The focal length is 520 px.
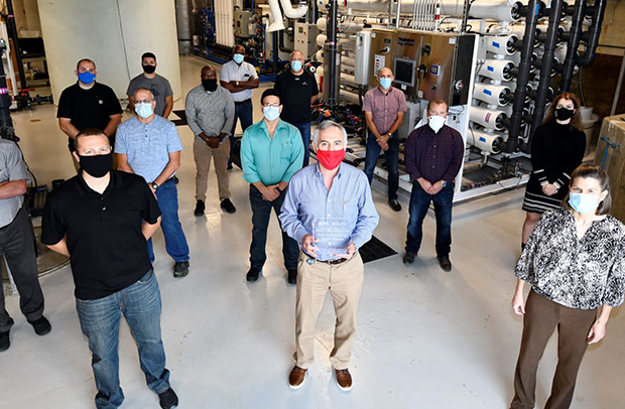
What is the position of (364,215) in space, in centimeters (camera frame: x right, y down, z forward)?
(30, 6, 305)

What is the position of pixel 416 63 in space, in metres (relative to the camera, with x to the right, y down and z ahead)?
(1.25, -1.69, 6.33)

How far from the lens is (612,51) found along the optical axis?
8.46 metres

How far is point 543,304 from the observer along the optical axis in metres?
2.82

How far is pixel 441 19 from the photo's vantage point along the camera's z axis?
7.95 m

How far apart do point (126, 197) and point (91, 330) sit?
76 centimetres

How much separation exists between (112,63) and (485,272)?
912cm

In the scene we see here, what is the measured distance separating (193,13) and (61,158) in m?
13.7

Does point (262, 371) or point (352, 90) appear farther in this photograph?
point (352, 90)

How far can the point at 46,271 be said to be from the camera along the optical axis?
183 inches

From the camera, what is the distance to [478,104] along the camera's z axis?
754 centimetres

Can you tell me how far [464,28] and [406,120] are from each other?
4.03ft

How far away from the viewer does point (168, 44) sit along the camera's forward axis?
1150cm

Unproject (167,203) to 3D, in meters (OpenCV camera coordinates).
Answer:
(-1.25, 0.00, 4.40)

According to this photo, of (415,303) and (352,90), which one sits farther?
(352,90)

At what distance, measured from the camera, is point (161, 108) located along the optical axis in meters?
6.09

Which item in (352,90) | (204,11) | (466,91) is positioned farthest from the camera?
(204,11)

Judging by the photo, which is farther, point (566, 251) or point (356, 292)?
point (356, 292)

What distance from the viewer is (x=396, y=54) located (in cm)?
667

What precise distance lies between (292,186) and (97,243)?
1133 mm

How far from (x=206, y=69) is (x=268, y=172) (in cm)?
189

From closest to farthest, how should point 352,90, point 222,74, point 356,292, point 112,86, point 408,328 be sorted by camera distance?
point 356,292
point 408,328
point 222,74
point 352,90
point 112,86

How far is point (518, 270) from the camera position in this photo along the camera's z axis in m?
2.88
